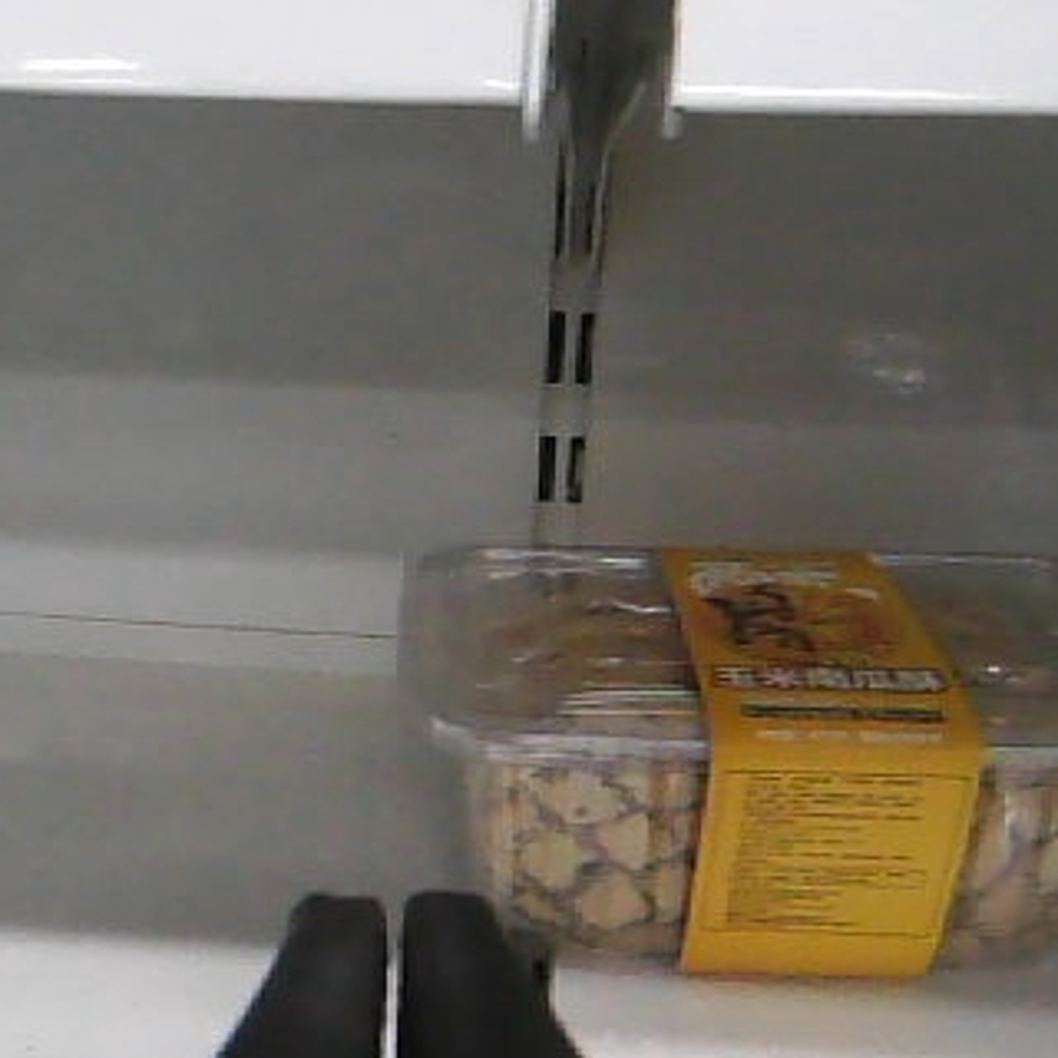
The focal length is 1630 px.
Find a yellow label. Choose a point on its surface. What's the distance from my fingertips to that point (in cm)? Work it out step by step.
Where the fingertips would meet: at (394, 1015), depth: about 12.0 cm
Yellow label: at (848, 748), depth: about 44.0 cm
Ahead = object depth - fingertip depth = 44.0 - 12.0 = 32.0 cm
Right of the fingertips: about 12.2 cm
Down from the fingertips: about 0.8 cm
Distance = sqrt(ahead^2 + right^2 + down^2) = sqrt(32.0^2 + 12.2^2 + 0.8^2) = 34.3 cm
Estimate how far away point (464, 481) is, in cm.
65.2
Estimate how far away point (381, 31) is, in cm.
25.6
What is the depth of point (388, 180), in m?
0.61
